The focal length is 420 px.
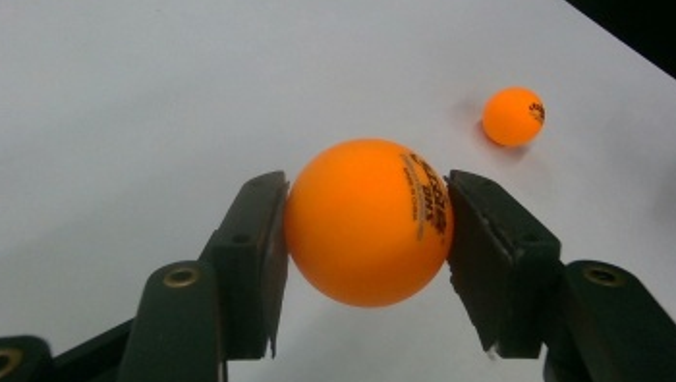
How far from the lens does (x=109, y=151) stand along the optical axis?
0.21 metres

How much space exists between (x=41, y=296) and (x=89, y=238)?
0.03 m

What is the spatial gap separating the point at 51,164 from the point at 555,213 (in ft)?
0.98

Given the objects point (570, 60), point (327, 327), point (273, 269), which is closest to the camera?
point (273, 269)

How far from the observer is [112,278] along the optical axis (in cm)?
18.2

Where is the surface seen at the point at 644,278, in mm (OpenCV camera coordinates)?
(197, 56, 275)

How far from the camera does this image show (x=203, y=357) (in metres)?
0.05

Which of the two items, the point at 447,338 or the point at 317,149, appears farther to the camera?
the point at 317,149

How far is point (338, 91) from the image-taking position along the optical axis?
28.5 cm

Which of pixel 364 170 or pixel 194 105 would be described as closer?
pixel 364 170

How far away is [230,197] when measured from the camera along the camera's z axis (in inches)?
8.66

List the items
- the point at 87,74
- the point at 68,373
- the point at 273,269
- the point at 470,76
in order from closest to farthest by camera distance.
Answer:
the point at 68,373
the point at 273,269
the point at 87,74
the point at 470,76

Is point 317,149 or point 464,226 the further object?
point 317,149

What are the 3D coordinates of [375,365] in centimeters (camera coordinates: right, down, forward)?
(1.7, 8.1, 19.6)

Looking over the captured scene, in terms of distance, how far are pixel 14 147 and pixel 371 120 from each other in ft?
0.66

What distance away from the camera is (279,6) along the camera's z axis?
1.034 feet

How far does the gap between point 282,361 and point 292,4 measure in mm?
259

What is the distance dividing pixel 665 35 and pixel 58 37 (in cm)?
89.6

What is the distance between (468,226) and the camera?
0.08m

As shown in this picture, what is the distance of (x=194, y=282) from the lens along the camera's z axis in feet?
0.22

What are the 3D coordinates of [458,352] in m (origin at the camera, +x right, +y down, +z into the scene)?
(0.060, 0.080, 0.212)

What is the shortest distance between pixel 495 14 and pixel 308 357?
366 mm

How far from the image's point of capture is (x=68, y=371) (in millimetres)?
60
